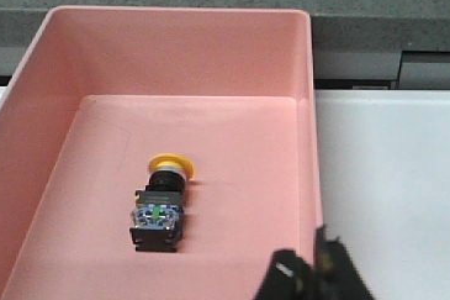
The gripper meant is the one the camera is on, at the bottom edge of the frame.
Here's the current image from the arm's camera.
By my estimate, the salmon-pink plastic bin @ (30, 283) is 46 centimeters from the camera.
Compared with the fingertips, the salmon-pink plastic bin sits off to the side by 21 centimeters left.
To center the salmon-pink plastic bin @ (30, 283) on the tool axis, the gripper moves 21 centimeters left and 20 centimeters down.
